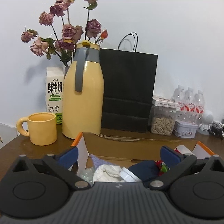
Q1. need distance the spot at pixel x=142, y=127 to the box at x=134, y=146
Use metres. Return JSON.
A1. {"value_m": 0.227}

Q2. How far does the spot at pixel x=146, y=194 sit from the spot at pixel x=49, y=72? Use metres. Return JSON.
A2. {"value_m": 0.524}

Q3. What's the distance to the box at x=134, y=146 from the camera position? Use metres. Return JSON.
A3. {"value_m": 0.314}

Q4. what's the real distance the spot at pixel x=164, y=141 to the spot at pixel x=121, y=121
Use metres. Return JSON.
A4. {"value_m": 0.245}

Q5. what is distance of the spot at pixel x=49, y=72 to the camera
Use metres. Return JSON.
A5. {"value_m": 0.454}

Q6. what is distance of the spot at pixel x=121, y=121 to the camera
Use metres. Return JSON.
A6. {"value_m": 0.531}

Q7. What's the range from the camera to the spot at pixel x=142, y=127? Use metres. Return JSON.
A7. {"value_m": 0.528}

Q8. Estimate the camera's range to the spot at pixel x=14, y=117. Use metres. Return JSON.
A8. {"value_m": 0.708}

